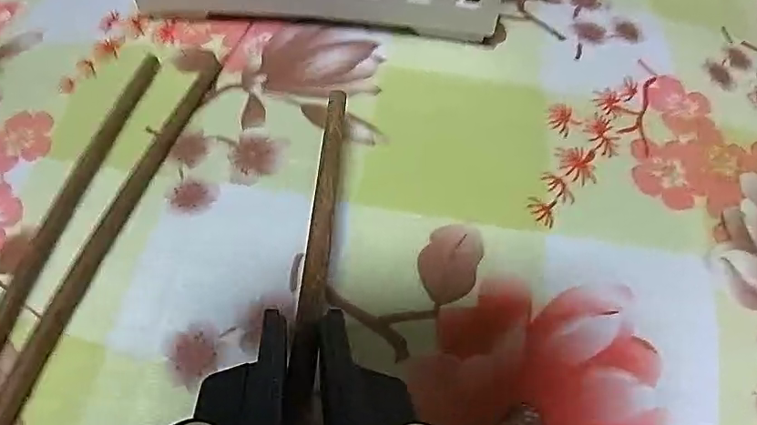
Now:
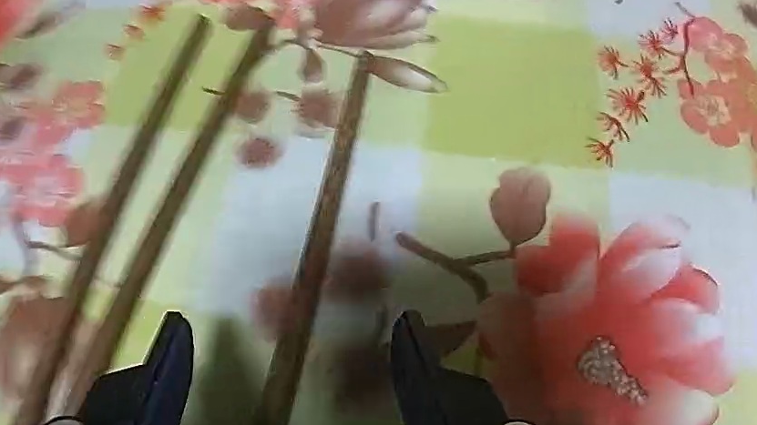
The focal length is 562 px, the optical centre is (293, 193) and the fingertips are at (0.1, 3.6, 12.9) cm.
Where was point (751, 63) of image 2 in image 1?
[713, 123]
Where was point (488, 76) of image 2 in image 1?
[432, 131]
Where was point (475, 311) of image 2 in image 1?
[394, 369]
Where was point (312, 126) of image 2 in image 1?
[246, 172]
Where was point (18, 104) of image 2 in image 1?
out of view
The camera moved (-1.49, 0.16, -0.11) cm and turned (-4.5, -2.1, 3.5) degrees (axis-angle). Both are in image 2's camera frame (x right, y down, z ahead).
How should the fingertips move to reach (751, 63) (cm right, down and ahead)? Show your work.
Match in image 1: (713, 123)
Lens distortion: too large to triangulate
Depth ≈ 15.6 cm
Right of the camera ≈ 17.3 cm
Down from the camera ≈ -4.9 cm
From the fingertips = (right, down, depth) - fingertips = (17.3, -4.9, 15.6) - (0.1, 3.6, 12.9) = (17.2, -8.5, 2.7) cm
Between the fingers? no
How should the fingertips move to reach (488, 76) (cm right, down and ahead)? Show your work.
Match in image 1: (432, 131)
Lens distortion: too large to triangulate
Depth ≈ 17.1 cm
Right of the camera ≈ 6.3 cm
Down from the camera ≈ -3.8 cm
From the fingertips = (right, down, depth) - fingertips = (6.3, -3.8, 17.1) - (0.1, 3.6, 12.9) = (6.2, -7.4, 4.2) cm
Between the fingers? no
